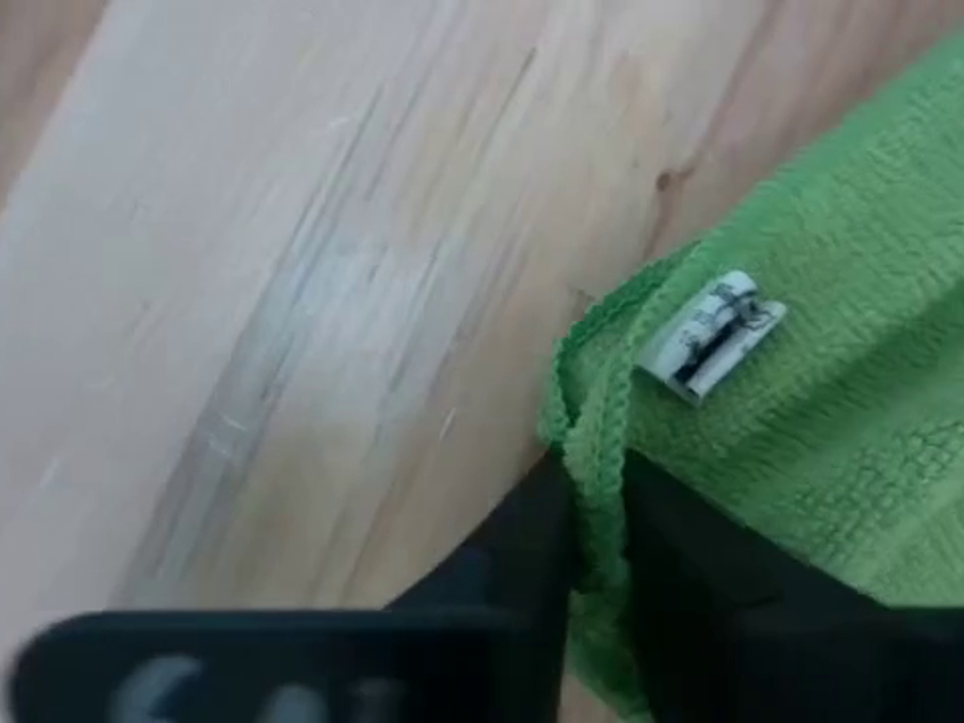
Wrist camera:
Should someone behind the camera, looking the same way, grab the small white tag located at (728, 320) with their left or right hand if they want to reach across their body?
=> left
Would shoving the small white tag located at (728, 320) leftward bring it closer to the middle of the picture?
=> yes
